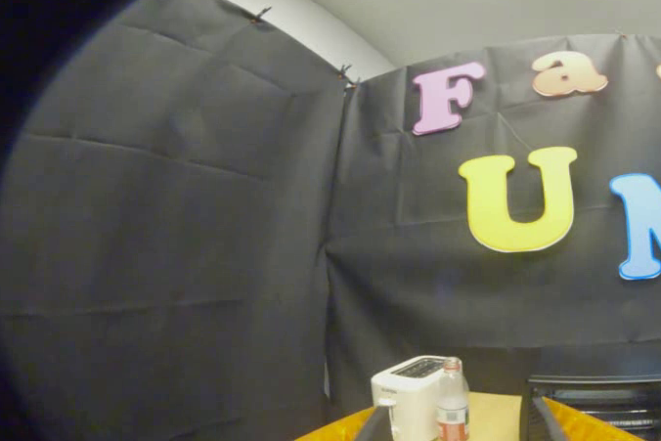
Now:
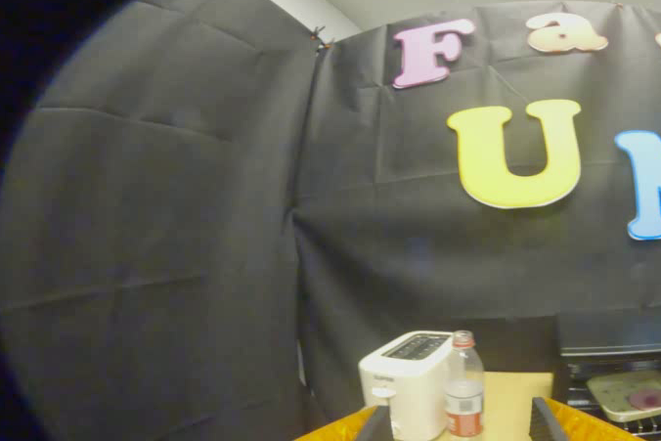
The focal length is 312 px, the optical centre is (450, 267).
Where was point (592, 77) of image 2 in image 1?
[591, 120]
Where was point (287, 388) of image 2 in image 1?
[313, 398]
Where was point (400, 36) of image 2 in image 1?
[418, 80]
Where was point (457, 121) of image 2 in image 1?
[466, 170]
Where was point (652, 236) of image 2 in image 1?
[642, 276]
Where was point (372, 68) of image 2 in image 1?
[393, 113]
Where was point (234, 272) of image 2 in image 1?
[271, 298]
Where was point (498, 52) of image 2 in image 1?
[505, 97]
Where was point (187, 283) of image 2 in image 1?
[231, 305]
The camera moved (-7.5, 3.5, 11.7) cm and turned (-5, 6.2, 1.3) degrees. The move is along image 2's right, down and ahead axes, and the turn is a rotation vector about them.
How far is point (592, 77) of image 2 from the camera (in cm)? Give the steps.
In image 1: (591, 120)
Lens distortion: too large to triangulate
Estimated depth ≈ 71.0 cm
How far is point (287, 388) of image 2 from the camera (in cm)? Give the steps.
In image 1: (313, 398)
Lens distortion: too large to triangulate
Estimated depth ≈ 76.3 cm
